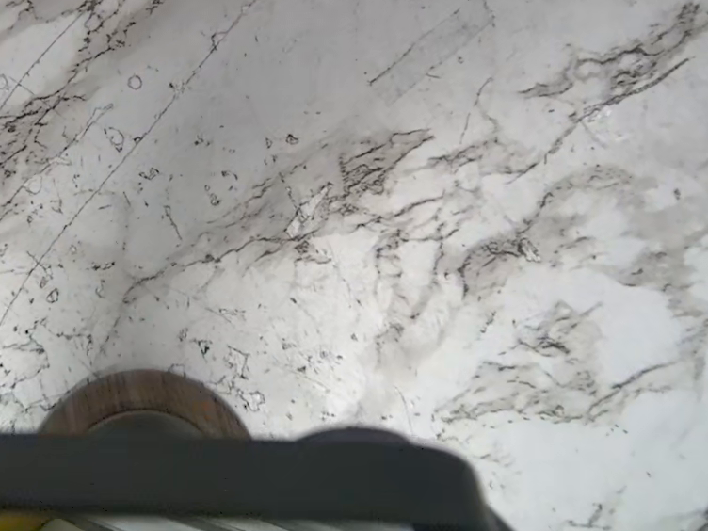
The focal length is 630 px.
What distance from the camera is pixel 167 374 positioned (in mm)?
238

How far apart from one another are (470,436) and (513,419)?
18mm

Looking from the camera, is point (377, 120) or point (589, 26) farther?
point (589, 26)

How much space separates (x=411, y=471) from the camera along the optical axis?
0.242ft

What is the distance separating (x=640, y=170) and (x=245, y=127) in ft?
0.516

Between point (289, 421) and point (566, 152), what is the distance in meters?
0.147

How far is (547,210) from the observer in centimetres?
28.1

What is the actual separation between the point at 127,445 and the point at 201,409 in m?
0.180

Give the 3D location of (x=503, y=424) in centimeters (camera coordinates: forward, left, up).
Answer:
(27.8, -5.0, -5.3)

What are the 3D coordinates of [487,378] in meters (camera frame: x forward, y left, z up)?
(0.275, -0.045, -0.038)

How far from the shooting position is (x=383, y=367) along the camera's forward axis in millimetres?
263

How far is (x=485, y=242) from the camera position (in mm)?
274

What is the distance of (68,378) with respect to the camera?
227 millimetres

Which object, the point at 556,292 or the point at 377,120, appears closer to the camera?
the point at 377,120

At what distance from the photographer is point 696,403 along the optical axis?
0.300m

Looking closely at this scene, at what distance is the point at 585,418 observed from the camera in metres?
0.287

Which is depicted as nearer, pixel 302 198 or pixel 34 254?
pixel 34 254

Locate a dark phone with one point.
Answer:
(167,474)
